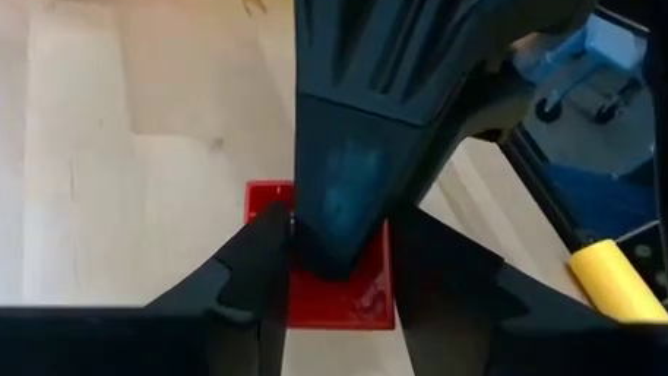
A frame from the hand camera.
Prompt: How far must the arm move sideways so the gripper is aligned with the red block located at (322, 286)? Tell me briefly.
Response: About 0.002 meters to the left, I think.

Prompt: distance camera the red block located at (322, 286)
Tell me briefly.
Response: Estimated at 0.096 meters.

